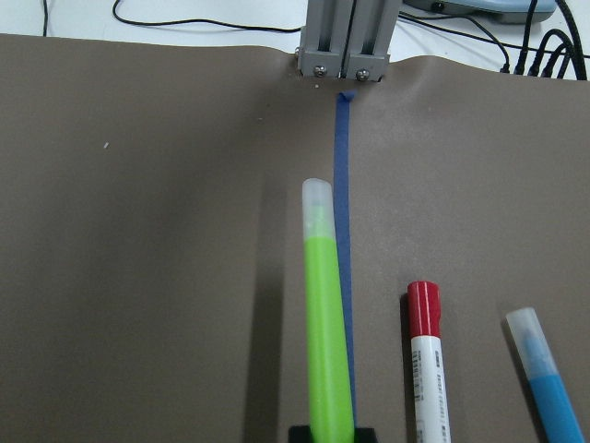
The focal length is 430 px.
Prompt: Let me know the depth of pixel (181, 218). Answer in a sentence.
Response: From the look of it, pixel (181, 218) is 26 centimetres from the camera.

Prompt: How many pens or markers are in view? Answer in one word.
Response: Three

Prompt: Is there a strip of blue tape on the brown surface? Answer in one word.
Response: Yes

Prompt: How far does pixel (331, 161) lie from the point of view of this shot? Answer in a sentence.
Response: Pixel (331, 161) sits 29 centimetres from the camera.

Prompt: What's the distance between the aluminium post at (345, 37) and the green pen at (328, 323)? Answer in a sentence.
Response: The actual distance between the aluminium post at (345, 37) and the green pen at (328, 323) is close to 22 centimetres.

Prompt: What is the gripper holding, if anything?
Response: A green pen

